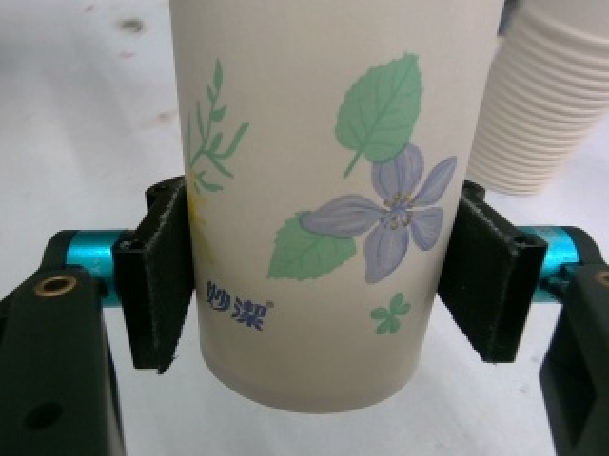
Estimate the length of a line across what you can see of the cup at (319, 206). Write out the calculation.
Physical size ≈ 5.5 cm
Endpoints: (189, 206), (455, 206)
Apparent size = 455 - 189 = 266 px
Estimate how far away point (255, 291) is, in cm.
8.3
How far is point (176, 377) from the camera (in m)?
0.172
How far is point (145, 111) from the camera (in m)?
0.289
